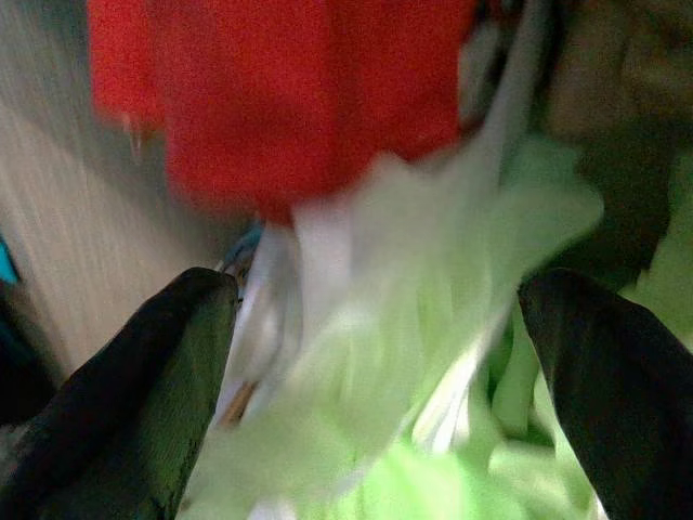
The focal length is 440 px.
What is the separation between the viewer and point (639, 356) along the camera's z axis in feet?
0.214

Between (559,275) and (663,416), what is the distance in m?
0.033

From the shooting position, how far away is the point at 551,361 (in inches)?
3.57

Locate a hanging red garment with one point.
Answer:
[272, 88]

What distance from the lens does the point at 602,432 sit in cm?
7.5

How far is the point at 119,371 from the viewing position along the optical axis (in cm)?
6.1

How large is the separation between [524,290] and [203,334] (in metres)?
0.071

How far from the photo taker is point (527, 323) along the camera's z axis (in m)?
0.104

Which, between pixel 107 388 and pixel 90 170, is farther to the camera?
pixel 90 170

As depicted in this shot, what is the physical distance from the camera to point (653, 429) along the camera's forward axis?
6.3 centimetres

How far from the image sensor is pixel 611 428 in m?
0.072

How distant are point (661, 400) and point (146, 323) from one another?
0.076 meters

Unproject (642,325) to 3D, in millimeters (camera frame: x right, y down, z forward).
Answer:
(46, 11, 69)

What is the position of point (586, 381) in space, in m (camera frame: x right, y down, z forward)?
(0.043, 0.023, 0.079)

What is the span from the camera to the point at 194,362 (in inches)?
3.02

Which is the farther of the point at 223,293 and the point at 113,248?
the point at 113,248

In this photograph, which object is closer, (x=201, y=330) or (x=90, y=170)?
(x=201, y=330)

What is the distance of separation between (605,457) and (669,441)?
1.6 cm
